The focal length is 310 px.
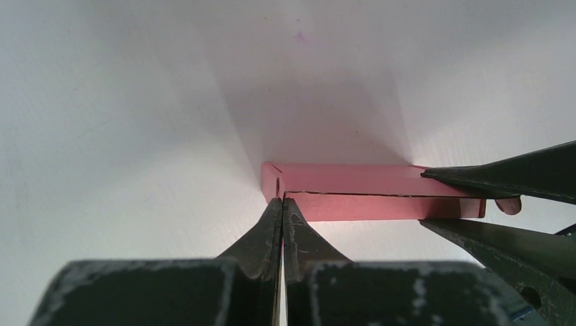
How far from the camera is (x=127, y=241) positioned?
23.0cm

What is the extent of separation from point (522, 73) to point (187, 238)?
1.025ft

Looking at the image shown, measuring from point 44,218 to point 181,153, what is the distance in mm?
107

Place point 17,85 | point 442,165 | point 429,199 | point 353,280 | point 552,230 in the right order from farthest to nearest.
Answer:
1. point 552,230
2. point 442,165
3. point 17,85
4. point 429,199
5. point 353,280

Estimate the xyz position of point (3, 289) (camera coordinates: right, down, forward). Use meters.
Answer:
(-0.208, 0.092, 0.220)

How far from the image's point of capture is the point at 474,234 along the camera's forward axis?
151 mm

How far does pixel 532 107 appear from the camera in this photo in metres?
0.271

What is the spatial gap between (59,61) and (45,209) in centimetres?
10.4

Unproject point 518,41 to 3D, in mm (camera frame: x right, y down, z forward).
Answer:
(193, -102, 258)

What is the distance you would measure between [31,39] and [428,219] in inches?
10.76

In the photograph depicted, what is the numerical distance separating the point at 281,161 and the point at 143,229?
0.383ft

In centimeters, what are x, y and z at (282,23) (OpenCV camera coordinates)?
(-0.4, -10.0, 22.3)

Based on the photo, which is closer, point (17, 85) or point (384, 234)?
point (17, 85)

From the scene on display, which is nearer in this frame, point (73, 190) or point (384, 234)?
point (73, 190)

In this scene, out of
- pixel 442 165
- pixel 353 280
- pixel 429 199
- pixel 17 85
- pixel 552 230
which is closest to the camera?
pixel 353 280

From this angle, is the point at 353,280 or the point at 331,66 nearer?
the point at 353,280

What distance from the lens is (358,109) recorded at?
244 mm

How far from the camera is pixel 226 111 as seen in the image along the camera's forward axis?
0.226 metres

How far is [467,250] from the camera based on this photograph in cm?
15.2

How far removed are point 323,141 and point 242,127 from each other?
6.4cm

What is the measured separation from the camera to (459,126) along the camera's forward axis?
262 mm

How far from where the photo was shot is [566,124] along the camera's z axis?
280 mm

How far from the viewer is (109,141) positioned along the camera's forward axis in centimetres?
21.6
